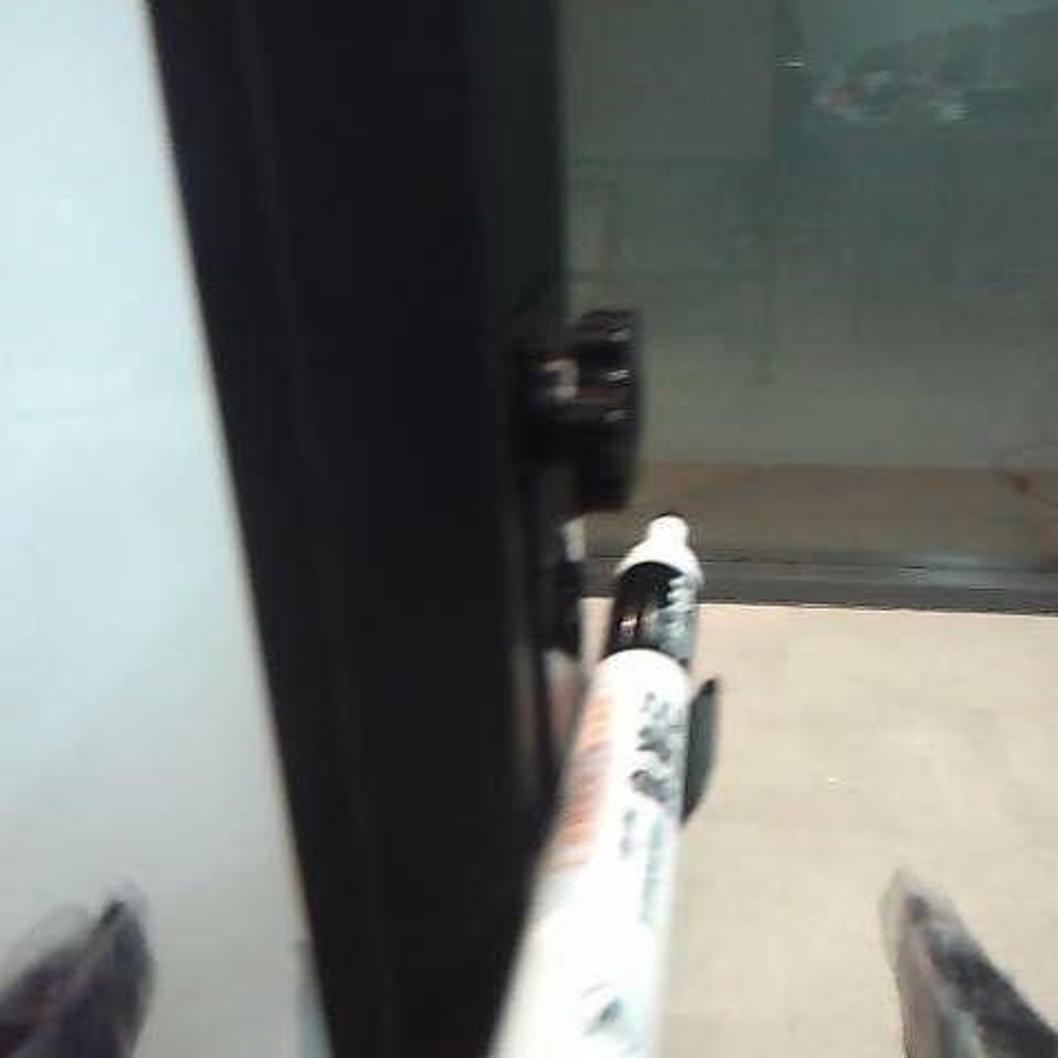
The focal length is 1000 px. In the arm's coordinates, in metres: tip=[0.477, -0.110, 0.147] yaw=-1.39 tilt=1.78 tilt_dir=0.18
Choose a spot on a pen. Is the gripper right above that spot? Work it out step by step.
Pen: at (622, 818)
Spot straight below the gripper: (521, 970)
Error right in the image ≈ 0.009 m
Error up in the image ≈ 0.019 m
Image right, in the arm's axes = (cos(yaw), sin(yaw)) = (cos(-1.39), sin(-1.39)) = (0.180, -0.984)
Image up, in the arm's axes = (-sin(yaw), cos(yaw)) = (0.984, 0.180)
Move = error right * image right + error up * image up = 0.009 * (0.180, -0.984) + 0.019 * (0.984, 0.180) = (0.020, -0.005) m
Goal = tip + move = (0.477, -0.110) + (0.020, -0.005) = (0.497, -0.115) m
Length of the move = sqrt(0.020^2 + (-0.005)^2) = 0.021 m
Lined up (within 0.02 m)? 0.021 >= 0.02, so no
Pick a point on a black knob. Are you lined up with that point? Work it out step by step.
Black knob: at (589, 406)
Spot straight below the gripper: (521, 970)
Error right in the image ≈ 0.007 m
Error up in the image ≈ 0.022 m
Image right, in the arm's axes = (cos(yaw), sin(yaw)) = (cos(-1.39), sin(-1.39)) = (0.180, -0.984)
Image up, in the arm's axes = (-sin(yaw), cos(yaw)) = (0.984, 0.180)
Move = error right * image right + error up * image up = 0.007 * (0.180, -0.984) + 0.022 * (0.984, 0.180) = (0.023, -0.003) m
Goal = tip + move = (0.477, -0.110) + (0.023, -0.003) = (0.500, -0.113) m
Length of the move = sqrt(0.023^2 + (-0.003)^2) = 0.023 m
Lined up (within 0.02 m)? 0.023 >= 0.02, so no
